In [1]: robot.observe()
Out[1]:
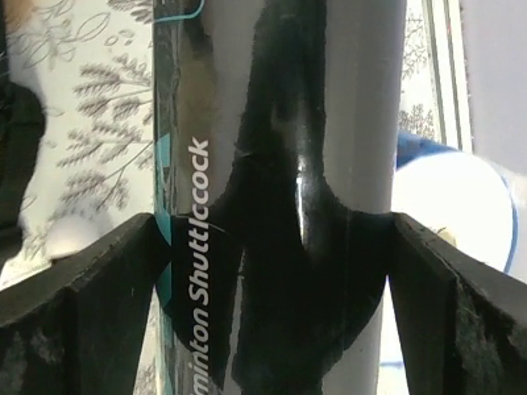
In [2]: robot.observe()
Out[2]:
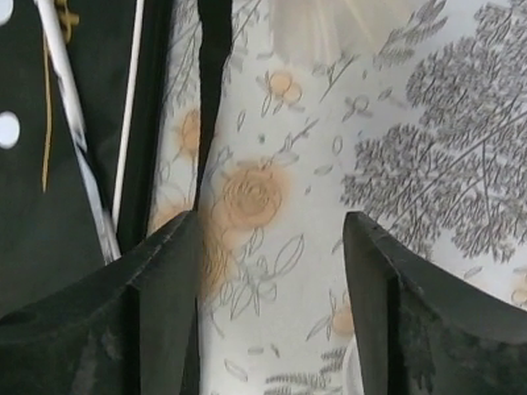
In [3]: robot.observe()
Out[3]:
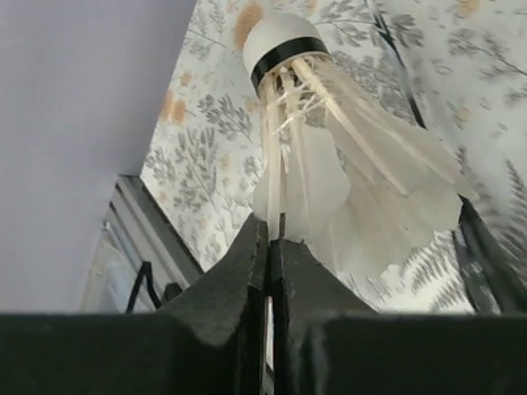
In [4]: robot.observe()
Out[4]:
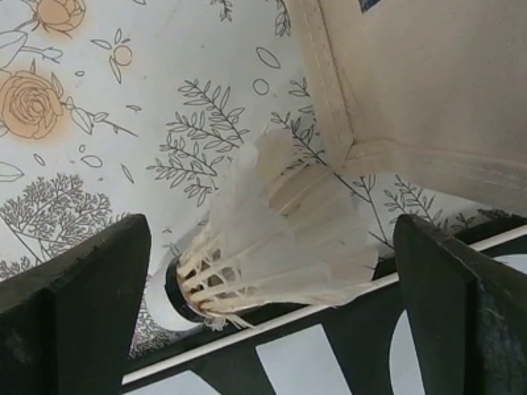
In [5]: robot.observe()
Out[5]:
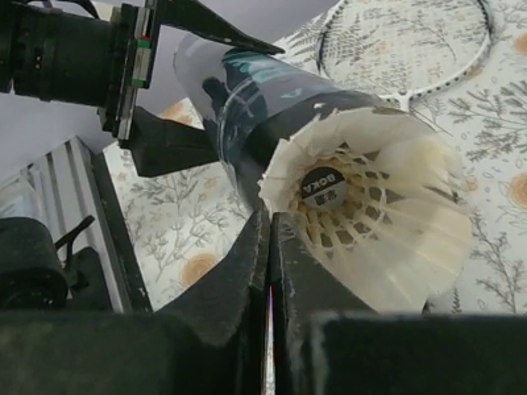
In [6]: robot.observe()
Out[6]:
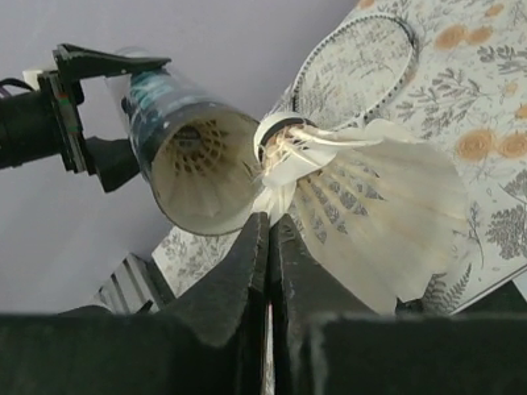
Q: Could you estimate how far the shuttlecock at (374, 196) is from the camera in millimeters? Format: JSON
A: {"value_mm": 172}
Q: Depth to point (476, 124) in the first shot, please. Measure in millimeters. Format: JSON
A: {"value_mm": 387}
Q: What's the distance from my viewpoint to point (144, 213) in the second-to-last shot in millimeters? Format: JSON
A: {"value_mm": 572}
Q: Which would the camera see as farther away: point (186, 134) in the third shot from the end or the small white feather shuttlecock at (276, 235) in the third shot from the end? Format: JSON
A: {"value": "point (186, 134) in the third shot from the end"}
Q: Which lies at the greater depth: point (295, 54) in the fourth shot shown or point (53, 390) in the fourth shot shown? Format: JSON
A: {"value": "point (295, 54) in the fourth shot shown"}
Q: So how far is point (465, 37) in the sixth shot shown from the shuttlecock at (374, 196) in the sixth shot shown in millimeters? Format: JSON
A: {"value_mm": 489}
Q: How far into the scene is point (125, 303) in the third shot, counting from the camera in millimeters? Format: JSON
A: {"value_mm": 639}
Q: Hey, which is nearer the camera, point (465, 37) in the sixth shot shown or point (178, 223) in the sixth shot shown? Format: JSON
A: {"value": "point (178, 223) in the sixth shot shown"}
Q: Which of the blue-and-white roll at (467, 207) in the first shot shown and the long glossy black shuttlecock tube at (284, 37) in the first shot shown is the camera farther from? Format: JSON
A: {"value": "blue-and-white roll"}
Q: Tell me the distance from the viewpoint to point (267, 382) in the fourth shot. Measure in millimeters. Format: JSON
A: {"value_mm": 208}
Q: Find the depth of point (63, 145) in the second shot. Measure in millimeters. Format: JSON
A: {"value_mm": 242}
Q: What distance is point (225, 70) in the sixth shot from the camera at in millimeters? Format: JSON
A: {"value_mm": 808}
